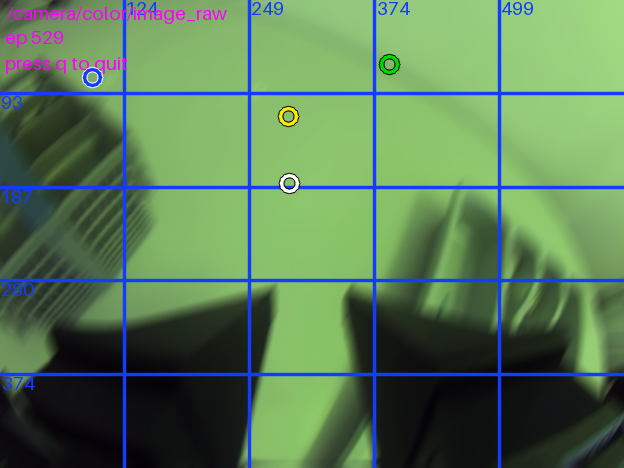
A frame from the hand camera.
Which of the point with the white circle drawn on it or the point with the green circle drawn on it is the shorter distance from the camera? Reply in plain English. Looking at the point with the white circle drawn on it and the point with the green circle drawn on it, what sits nearer the lens is the point with the white circle drawn on it.
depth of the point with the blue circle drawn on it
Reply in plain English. The range from the camera to the point with the blue circle drawn on it is 12.6 inches.
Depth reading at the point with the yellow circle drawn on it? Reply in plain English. In camera coordinates, the point with the yellow circle drawn on it has a depth of 14.5 inches.
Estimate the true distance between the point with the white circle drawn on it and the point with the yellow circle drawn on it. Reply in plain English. Measured point to point, the point with the white circle drawn on it and the point with the yellow circle drawn on it are 4.5 inches apart.
